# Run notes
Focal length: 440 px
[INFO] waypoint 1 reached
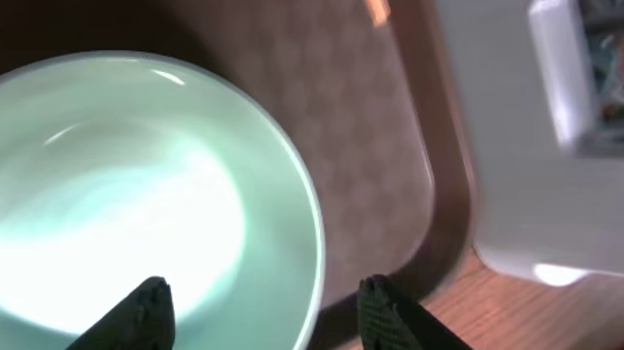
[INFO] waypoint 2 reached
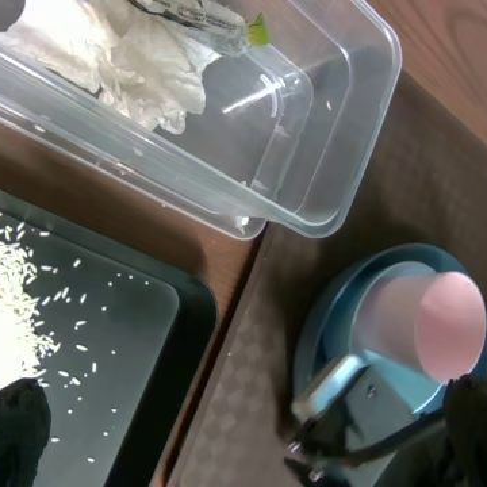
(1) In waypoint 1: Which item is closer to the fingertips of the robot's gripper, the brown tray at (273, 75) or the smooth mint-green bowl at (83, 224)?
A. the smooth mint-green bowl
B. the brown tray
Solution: A
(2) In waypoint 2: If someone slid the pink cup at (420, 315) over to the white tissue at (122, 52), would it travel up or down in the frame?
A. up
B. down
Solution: A
